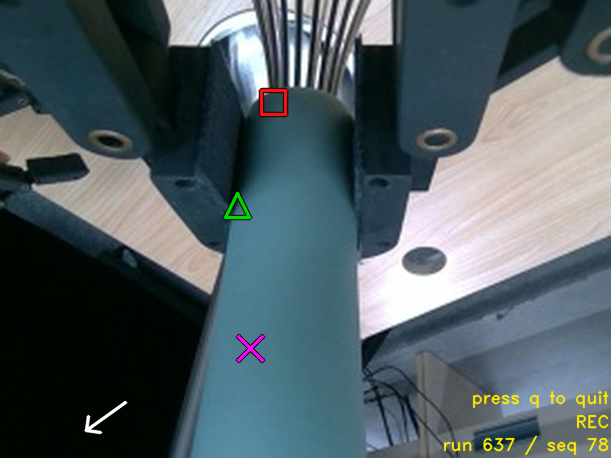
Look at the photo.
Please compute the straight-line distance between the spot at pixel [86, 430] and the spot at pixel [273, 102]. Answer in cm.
My estimate is 126.4 centimetres.
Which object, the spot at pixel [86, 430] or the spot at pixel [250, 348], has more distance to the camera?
The more distant is the spot at pixel [86, 430].
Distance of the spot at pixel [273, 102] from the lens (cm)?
It's roughly 9.5 centimetres from the lens.
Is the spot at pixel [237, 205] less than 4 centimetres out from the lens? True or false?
False.
